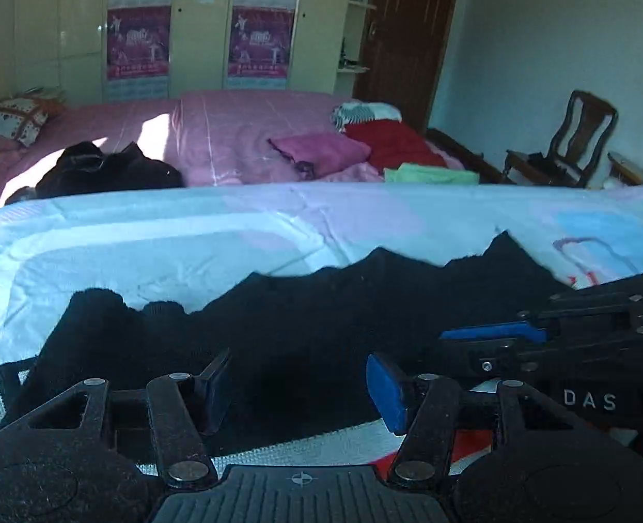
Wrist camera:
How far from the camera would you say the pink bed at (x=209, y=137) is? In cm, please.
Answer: 106.8 cm
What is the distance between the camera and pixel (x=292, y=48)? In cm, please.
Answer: 216.6 cm
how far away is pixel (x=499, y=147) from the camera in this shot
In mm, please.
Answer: 2711 mm
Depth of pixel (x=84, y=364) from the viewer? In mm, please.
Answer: 151 mm
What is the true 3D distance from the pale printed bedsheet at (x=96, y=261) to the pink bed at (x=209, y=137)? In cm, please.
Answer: 93.2 cm
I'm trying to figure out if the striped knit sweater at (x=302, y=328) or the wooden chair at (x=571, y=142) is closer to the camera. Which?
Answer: The striped knit sweater
